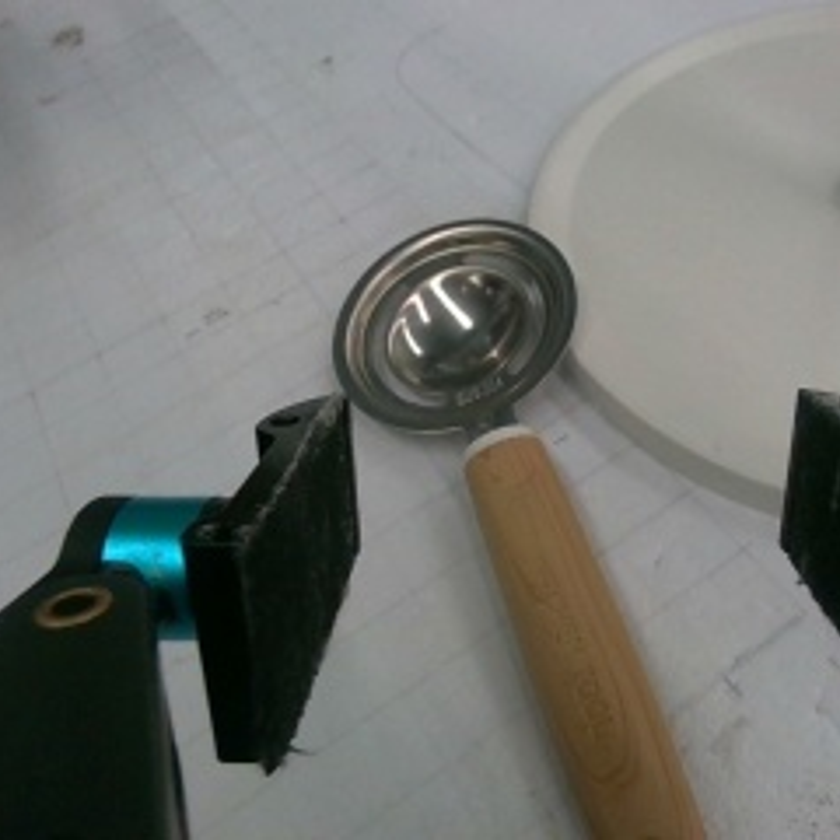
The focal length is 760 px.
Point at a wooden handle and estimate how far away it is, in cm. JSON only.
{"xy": [603, 719], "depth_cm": 15.0}
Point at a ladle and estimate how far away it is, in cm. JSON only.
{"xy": [460, 309], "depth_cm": 22.4}
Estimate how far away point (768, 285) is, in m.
0.211
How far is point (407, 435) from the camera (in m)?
0.215
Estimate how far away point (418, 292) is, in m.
0.231
